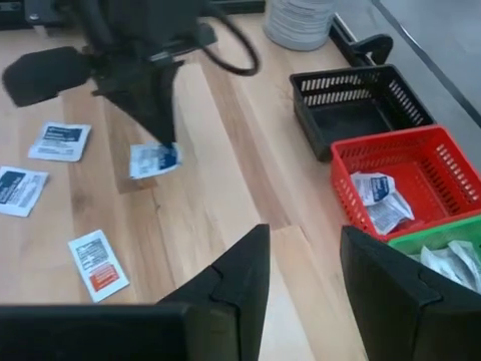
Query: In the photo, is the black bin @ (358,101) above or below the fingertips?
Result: above
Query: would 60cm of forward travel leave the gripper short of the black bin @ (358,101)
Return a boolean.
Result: false
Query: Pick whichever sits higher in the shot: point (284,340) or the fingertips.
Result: the fingertips
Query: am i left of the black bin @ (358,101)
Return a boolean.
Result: true
